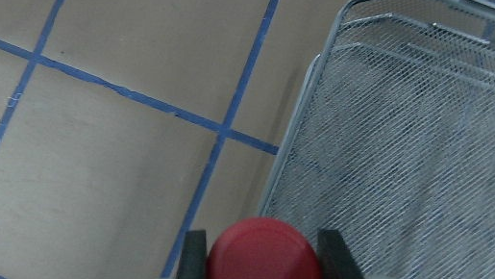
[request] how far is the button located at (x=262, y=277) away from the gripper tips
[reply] 2.2 cm
